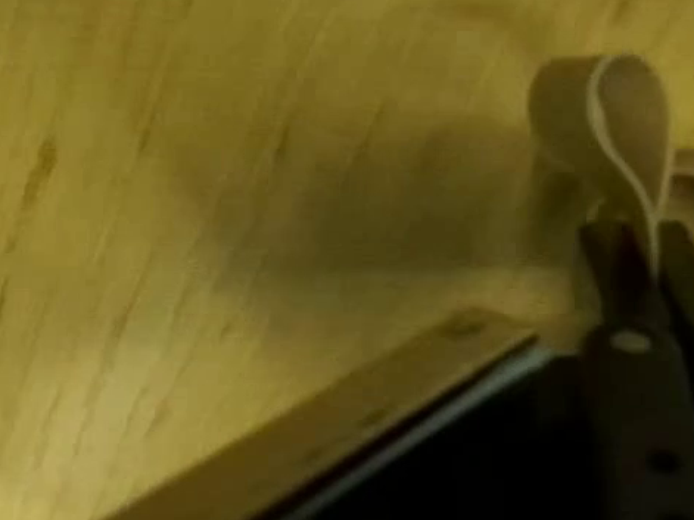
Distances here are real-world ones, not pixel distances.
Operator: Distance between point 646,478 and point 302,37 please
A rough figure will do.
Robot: ~122 mm.
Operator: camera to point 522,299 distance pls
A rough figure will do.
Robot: ~215 mm.
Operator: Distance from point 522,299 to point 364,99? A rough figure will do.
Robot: ~52 mm.
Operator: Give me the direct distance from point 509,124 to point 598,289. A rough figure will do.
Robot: ~54 mm.
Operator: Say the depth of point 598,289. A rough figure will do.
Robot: ~148 mm.
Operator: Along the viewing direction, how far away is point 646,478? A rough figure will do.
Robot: ~94 mm.
